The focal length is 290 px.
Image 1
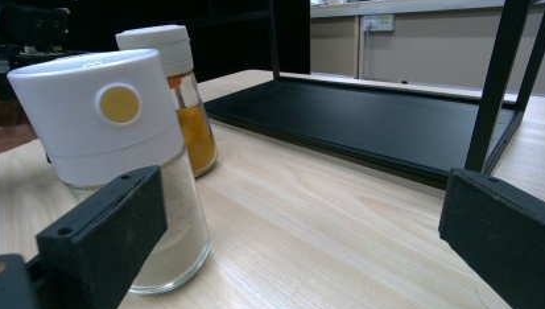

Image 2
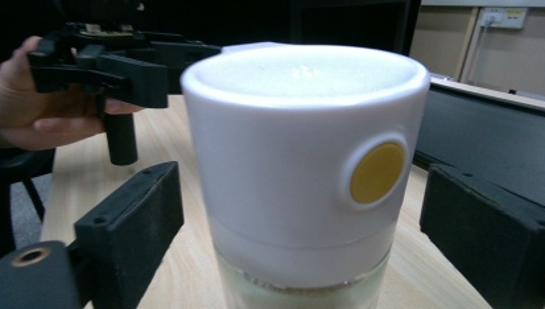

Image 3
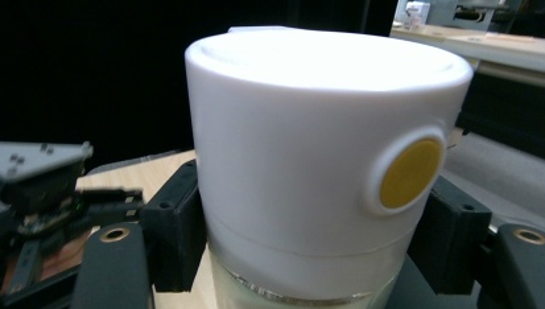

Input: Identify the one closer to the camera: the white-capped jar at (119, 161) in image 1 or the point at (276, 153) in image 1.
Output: the white-capped jar at (119, 161) in image 1
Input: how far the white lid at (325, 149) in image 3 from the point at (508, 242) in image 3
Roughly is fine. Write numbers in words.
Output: five centimetres
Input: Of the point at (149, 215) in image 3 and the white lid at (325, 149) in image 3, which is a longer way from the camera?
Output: the point at (149, 215) in image 3
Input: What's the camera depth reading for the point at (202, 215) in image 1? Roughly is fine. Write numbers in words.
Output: eighteen centimetres
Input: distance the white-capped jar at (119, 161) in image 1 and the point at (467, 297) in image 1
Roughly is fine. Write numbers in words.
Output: nineteen centimetres
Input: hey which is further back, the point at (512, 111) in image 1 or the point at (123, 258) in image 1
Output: the point at (512, 111) in image 1
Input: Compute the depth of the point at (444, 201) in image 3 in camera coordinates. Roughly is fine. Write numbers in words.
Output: seven centimetres
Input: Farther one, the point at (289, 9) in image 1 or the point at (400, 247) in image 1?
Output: the point at (289, 9) in image 1
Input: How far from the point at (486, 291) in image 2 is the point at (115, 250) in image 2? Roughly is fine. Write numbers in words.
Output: nine centimetres
